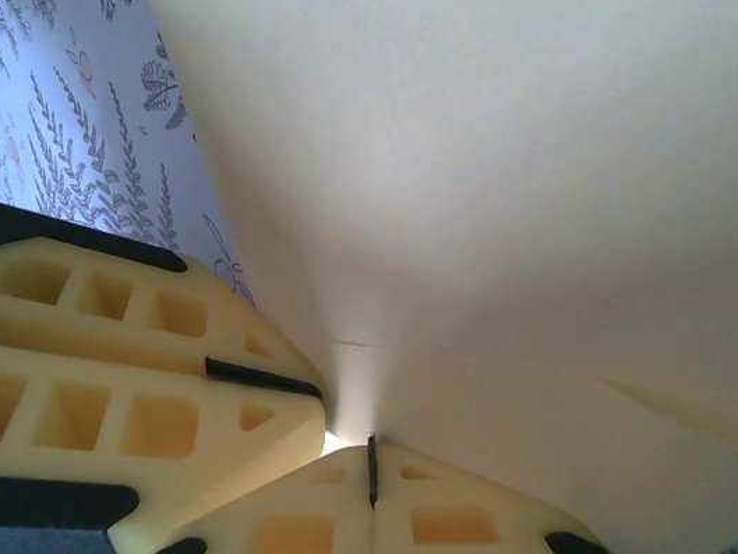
the spot at pixel (x=373, y=127) depth value	7 centimetres
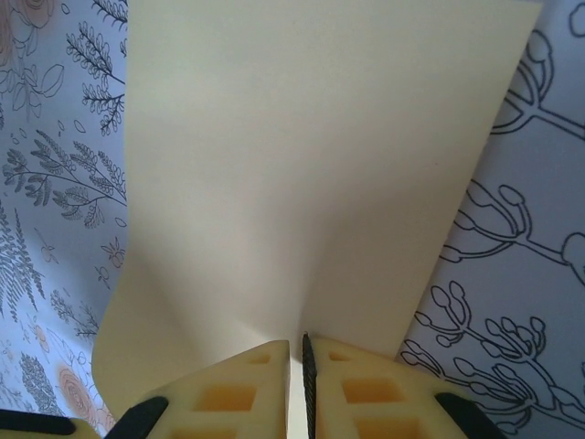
the spot at pixel (x=562, y=324) depth value	6 centimetres
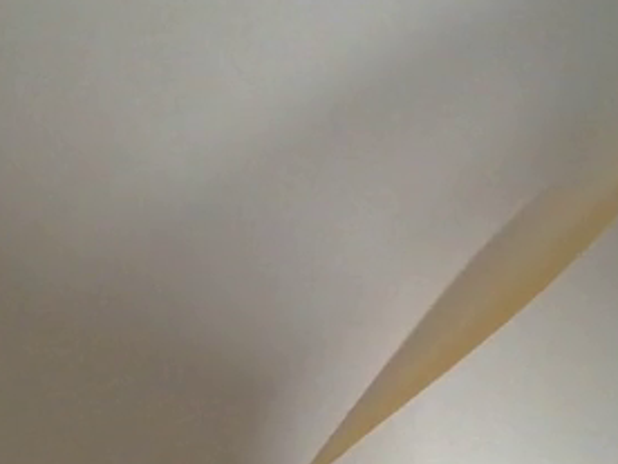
the spot at pixel (x=88, y=169) depth value	7 centimetres
